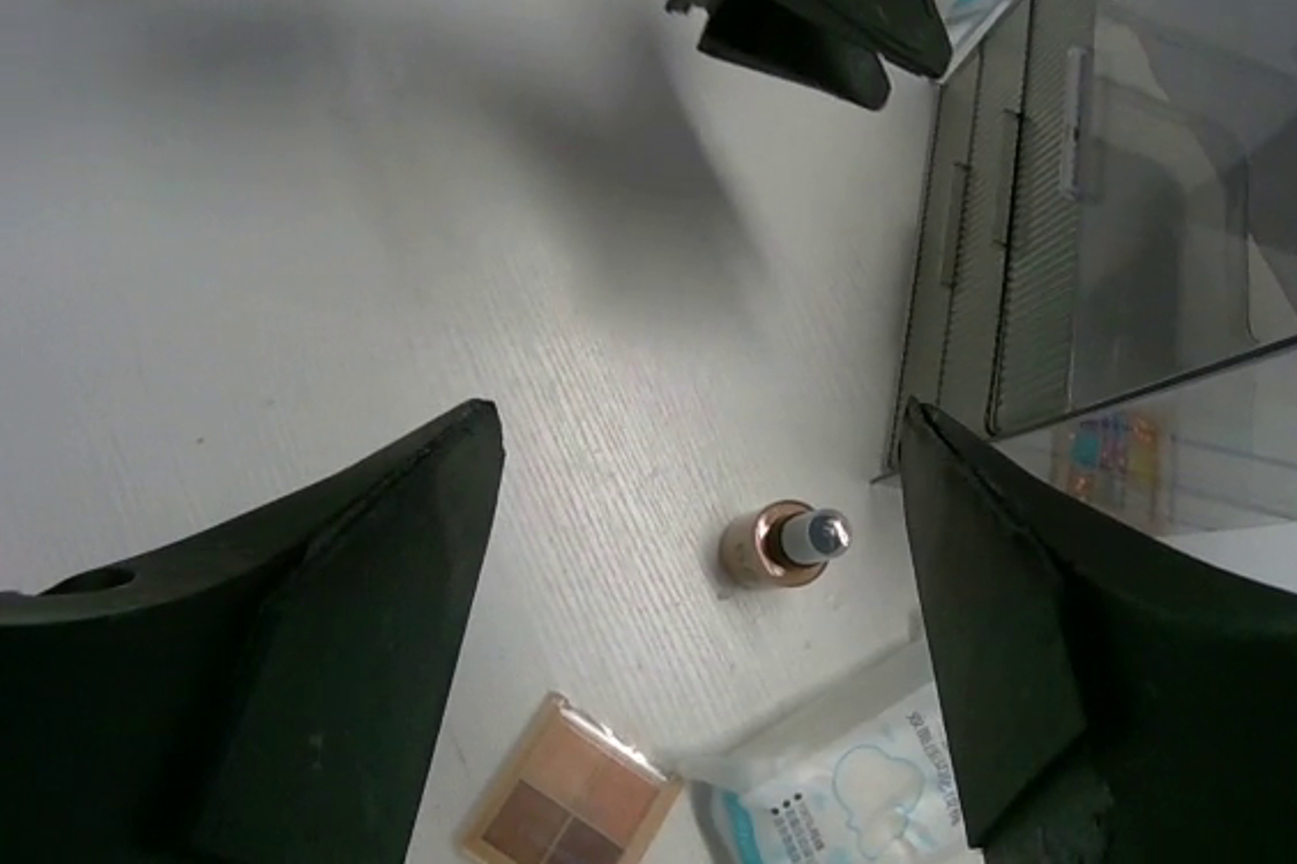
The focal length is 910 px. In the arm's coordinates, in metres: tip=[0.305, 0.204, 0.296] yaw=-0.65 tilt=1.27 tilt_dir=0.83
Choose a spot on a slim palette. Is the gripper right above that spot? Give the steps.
Slim palette: pixel (577, 800)
Spot straight below the gripper: (545, 578)
Offset right in the image ≈ 0.019 m
Offset up in the image ≈ -0.090 m
Image right, in the arm's axes = (cos(yaw), sin(yaw)) = (cos(-0.65), sin(-0.65)) = (0.796, -0.605)
Image up, in the arm's axes = (-sin(yaw), cos(yaw)) = (0.605, 0.796)
Move = offset right × image right + offset up × image up = 0.019 × (0.796, -0.605) + (-0.090) × (0.605, 0.796) = (-0.039, -0.083) m
Target = tip + move = (0.305, 0.204) + (-0.039, -0.083) = (0.266, 0.121) m
Length of the move = √((-0.039)² + (-0.083)²) = 0.092 m
Lined up (within 0.02 m)? 0.092 ≥ 0.02, so no
